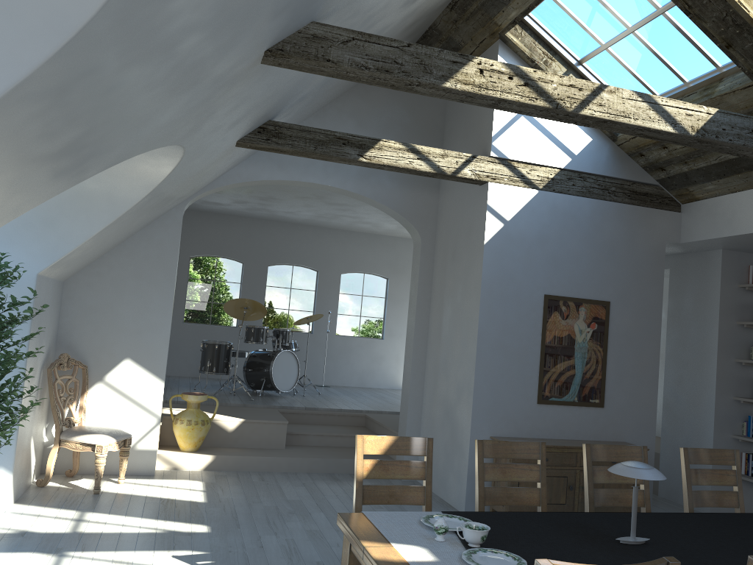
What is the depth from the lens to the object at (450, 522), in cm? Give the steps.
Edge pixels: (421, 517), (462, 524)
Physical span parallel to the image plane ≈ 19.4 cm
Span in pixels = √((462 − 421)² + (524 − 517)²) = 42 px
Focal length ≈ 650 px
Depth = focal length × physical span / span in pixels = 650 × 19.4 / 42 = 300.2 cm
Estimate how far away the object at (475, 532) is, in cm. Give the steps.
Edge pixels: (456, 530), (490, 530)
Physical span parallel to the image plane ≈ 14.0 cm
Span in pixels = 490 − 456 = 34 px
Depth = focal length × physical span / span in pixels = 650 × 14.0 / 34 = 267.6 cm
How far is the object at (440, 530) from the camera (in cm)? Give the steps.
Edge pixels: (440, 516), (441, 541)
Physical span parallel to the image plane ≈ 10.7 cm
Span in pixels = √((441 − 440)² + (541 − 516)²) = 25 px
Depth = focal length × physical span / span in pixels = 650 × 10.7 / 25 = 278.2 cm
